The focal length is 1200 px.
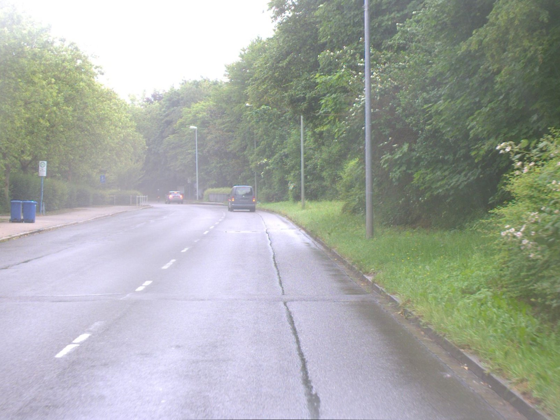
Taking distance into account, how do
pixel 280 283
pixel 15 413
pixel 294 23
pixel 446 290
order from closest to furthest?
pixel 15 413
pixel 446 290
pixel 280 283
pixel 294 23

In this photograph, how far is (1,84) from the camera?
40597mm

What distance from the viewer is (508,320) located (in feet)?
35.9

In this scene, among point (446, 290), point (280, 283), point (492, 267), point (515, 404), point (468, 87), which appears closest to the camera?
point (515, 404)

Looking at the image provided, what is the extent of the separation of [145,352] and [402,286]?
21.9ft

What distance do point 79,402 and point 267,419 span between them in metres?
1.42

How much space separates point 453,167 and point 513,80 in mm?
6812

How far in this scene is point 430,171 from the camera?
2799 cm

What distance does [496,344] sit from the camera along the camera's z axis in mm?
10185

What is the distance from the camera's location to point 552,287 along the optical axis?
430 inches

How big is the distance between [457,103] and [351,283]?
6.01 meters

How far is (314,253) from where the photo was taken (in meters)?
28.1

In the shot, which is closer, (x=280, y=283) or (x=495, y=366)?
(x=495, y=366)

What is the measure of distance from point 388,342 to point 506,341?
206 centimetres

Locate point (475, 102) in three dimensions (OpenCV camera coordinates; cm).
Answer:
(386, -210, 2368)

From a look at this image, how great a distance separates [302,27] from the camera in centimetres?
3802

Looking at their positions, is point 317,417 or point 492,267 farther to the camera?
point 492,267

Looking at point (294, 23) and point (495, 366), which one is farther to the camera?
point (294, 23)

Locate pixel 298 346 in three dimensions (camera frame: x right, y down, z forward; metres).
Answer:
(0.18, 1.32, 11.65)

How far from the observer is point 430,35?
94.1 feet

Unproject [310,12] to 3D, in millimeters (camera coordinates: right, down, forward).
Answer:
(950, -6154, 37497)

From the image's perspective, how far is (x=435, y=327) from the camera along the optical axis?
12.7 metres

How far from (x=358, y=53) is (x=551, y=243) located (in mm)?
22557
